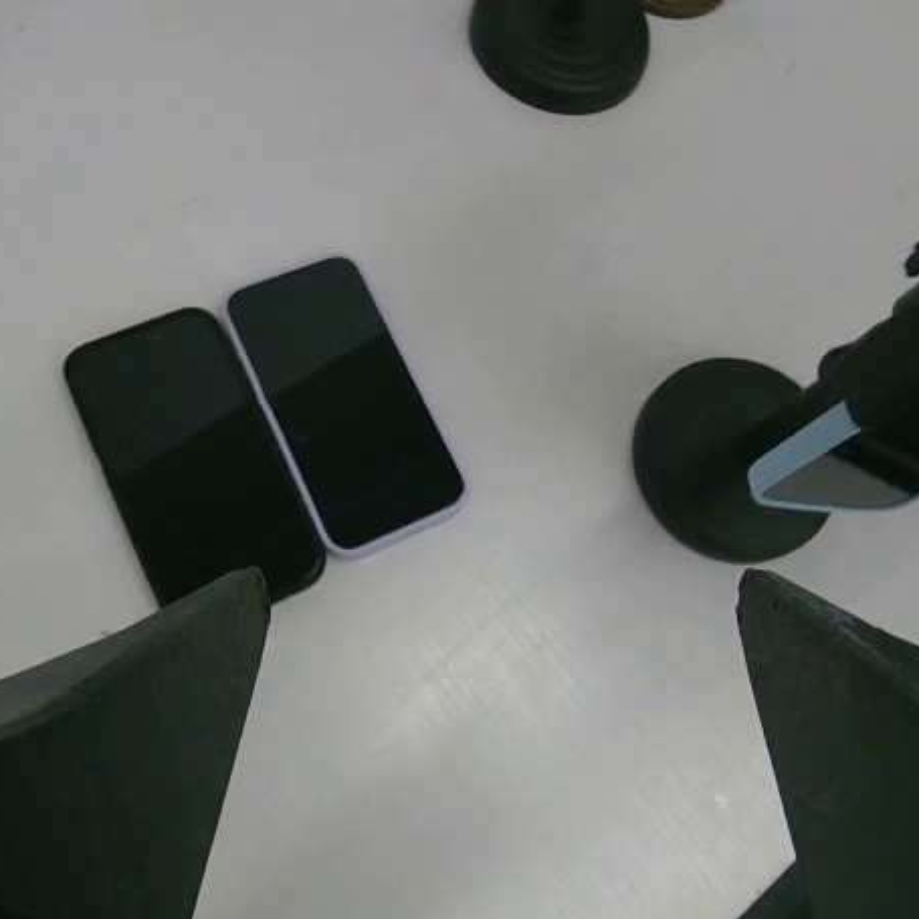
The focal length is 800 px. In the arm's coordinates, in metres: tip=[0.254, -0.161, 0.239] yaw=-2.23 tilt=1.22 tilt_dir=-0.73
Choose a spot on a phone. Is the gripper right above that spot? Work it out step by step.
Phone: pixel (196, 473)
Where the gripper would land: (418, 692)
Offset right in the image ≈ -0.105 m
Offset up in the image ≈ 0.095 m
Image right, in the arm's axes = (cos(yaw), sin(yaw)) = (cos(-2.23), sin(-2.23)) = (-0.612, -0.790)
Image up, in the arm's axes = (-sin(yaw), cos(yaw)) = (0.790, -0.612)
Move = offset right · image right + offset up · image up = -0.105 · (-0.612, -0.790) + 0.095 · (0.790, -0.612) = (0.139, 0.025) m
New position = tip + move = (0.254, -0.161) + (0.139, 0.025) = (0.393, -0.136) m
Distance to move = √(0.139² + 0.025²) = 0.141 m
Lined up (within 0.02 m)? 0.141 ≥ 0.02, so no
